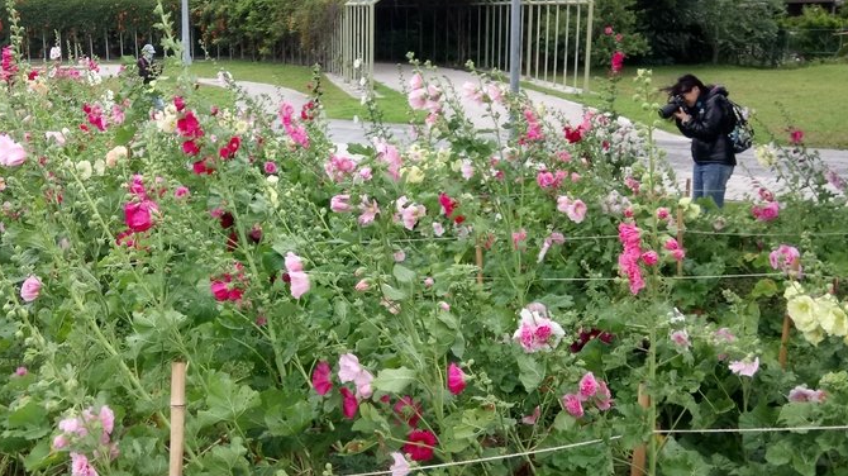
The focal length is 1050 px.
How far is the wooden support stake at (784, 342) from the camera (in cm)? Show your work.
Edge pixels: (787, 314), (780, 367)
Physical size: about 13.2 cm
Size in pixels = sqrt((787 - 780)^2 + (367 - 314)^2) = 53 px
Depth = focal length * physical size / size in pixels = 1050 * 13.2 / 53 = 261.5 cm
